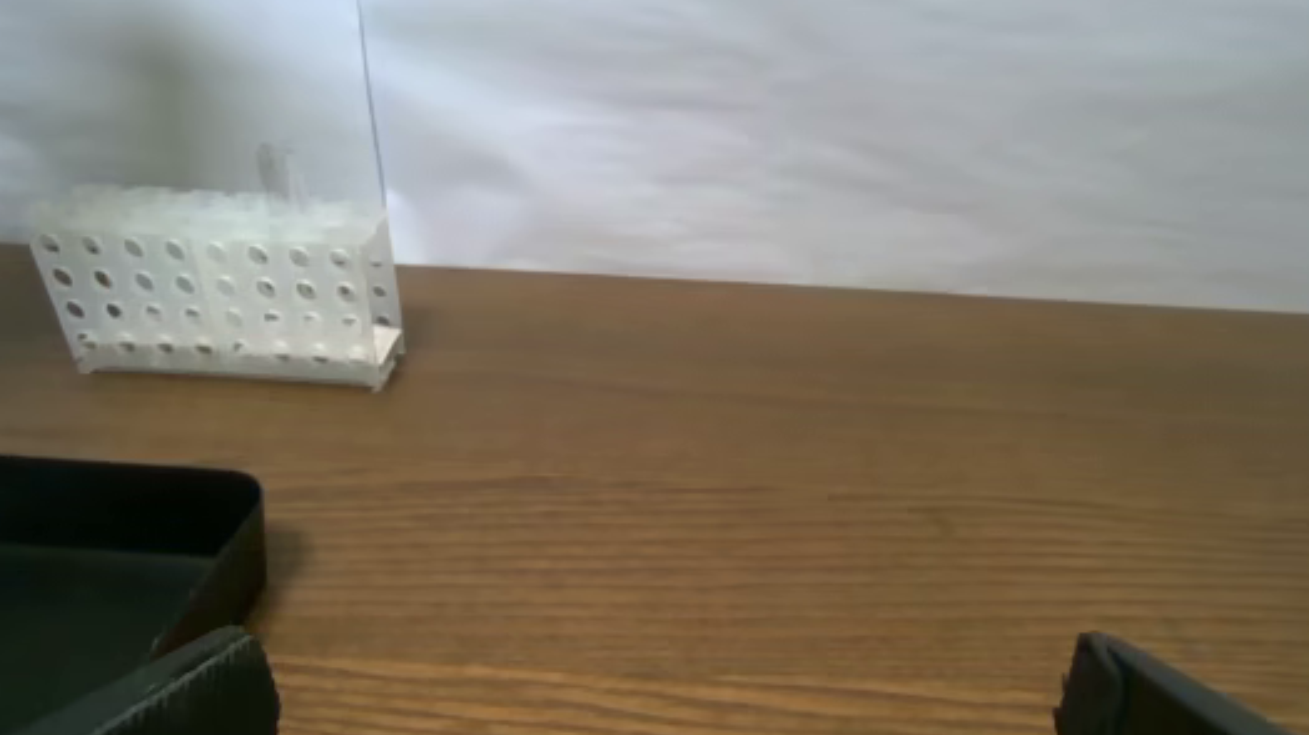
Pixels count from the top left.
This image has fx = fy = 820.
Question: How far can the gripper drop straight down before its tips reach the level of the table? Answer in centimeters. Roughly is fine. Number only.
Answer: 17

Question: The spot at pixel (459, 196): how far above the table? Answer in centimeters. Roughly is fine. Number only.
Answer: 5

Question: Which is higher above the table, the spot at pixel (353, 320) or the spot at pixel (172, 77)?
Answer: spot at pixel (172, 77)

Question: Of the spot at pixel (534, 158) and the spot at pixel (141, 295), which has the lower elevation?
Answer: spot at pixel (141, 295)

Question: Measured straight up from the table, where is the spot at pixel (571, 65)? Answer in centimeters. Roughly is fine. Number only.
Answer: 15

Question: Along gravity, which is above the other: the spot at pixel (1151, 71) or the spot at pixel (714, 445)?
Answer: spot at pixel (1151, 71)

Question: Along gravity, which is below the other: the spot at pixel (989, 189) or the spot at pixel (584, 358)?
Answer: spot at pixel (584, 358)

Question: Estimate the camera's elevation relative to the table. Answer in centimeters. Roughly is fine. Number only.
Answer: 25

